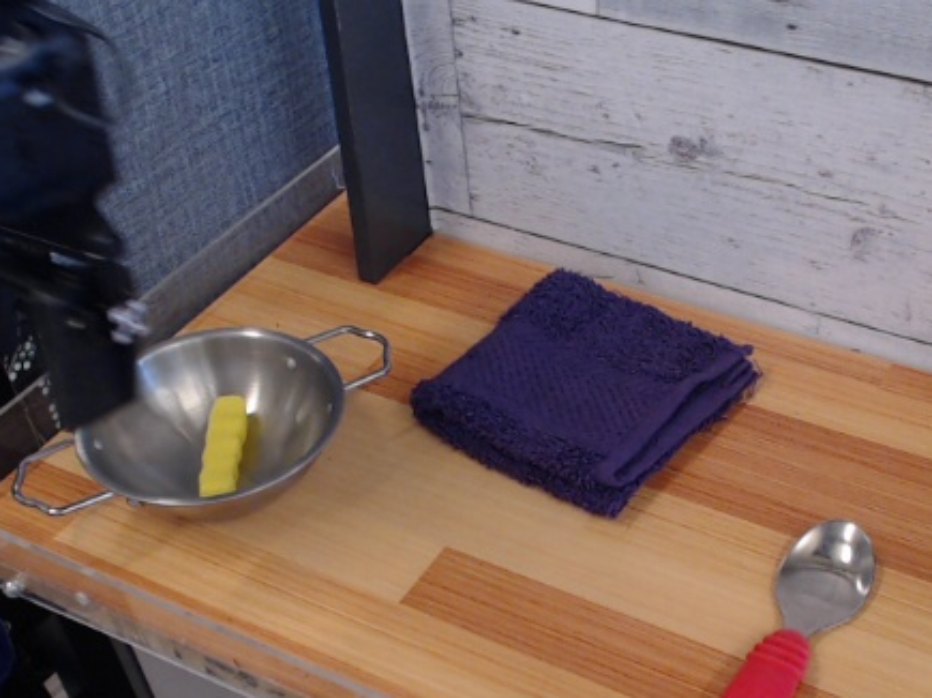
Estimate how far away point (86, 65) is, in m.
0.37
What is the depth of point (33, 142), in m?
0.37
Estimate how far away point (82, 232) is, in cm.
36.1
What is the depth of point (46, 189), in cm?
37.7
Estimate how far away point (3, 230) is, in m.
0.36
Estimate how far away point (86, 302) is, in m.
0.37
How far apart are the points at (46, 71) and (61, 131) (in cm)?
1.7
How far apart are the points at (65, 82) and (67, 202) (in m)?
0.03
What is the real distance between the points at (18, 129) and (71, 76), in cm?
2.2
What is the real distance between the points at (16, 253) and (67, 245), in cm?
4.2
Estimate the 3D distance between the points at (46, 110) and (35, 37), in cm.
2.0
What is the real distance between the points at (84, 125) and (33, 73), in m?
0.02
